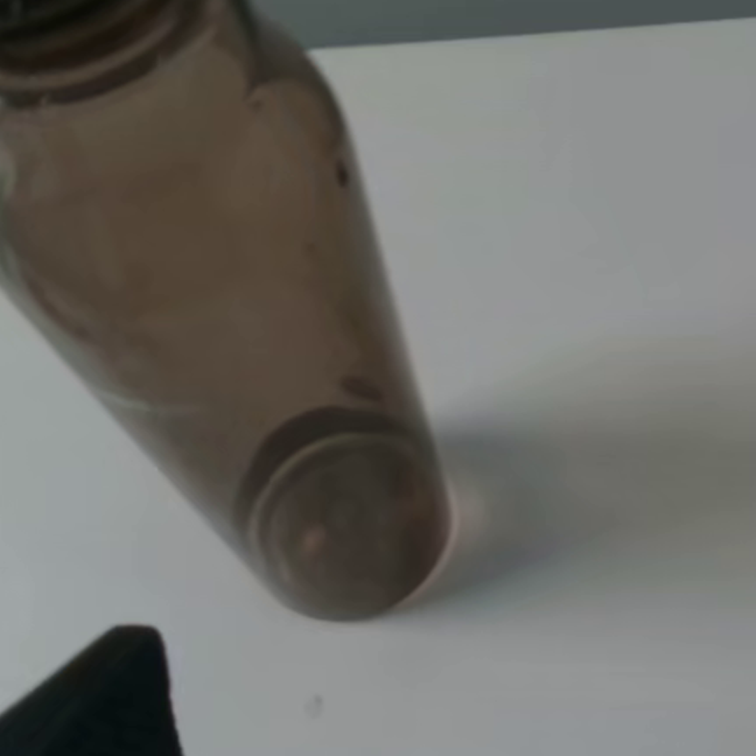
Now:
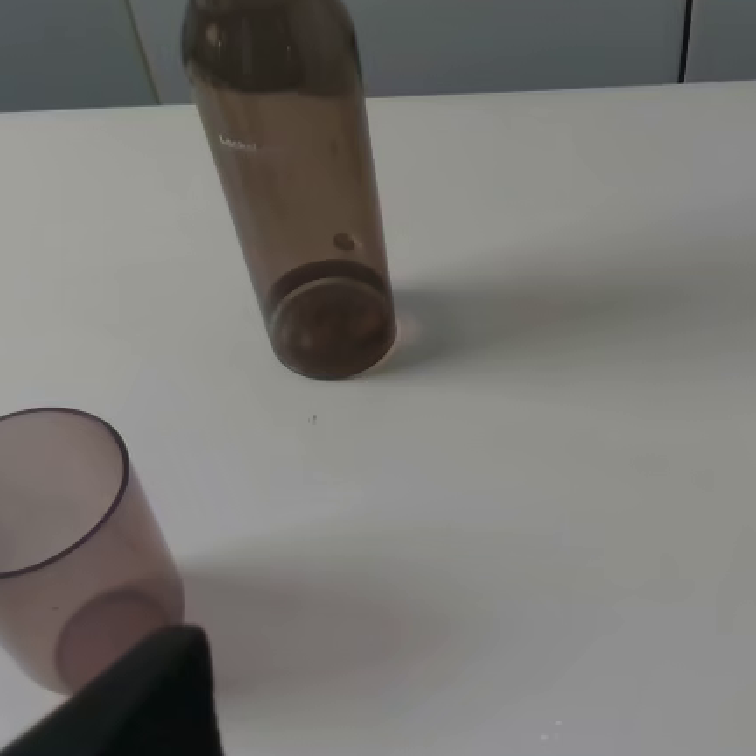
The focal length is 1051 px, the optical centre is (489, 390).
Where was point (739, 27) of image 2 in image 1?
out of view
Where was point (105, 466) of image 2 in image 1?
out of view
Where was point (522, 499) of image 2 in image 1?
out of view
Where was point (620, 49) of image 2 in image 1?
out of view
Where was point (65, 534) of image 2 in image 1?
out of view
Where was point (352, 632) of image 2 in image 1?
out of view
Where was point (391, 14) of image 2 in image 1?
out of view
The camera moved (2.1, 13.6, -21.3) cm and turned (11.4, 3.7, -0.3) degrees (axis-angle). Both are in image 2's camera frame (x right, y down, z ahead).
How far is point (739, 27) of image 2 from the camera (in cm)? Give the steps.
Match in image 1: out of view, so can't triangulate
Estimated depth ≈ 76.8 cm
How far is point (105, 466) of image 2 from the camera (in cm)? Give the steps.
Match in image 1: out of view, so can't triangulate
Estimated depth ≈ 37.6 cm
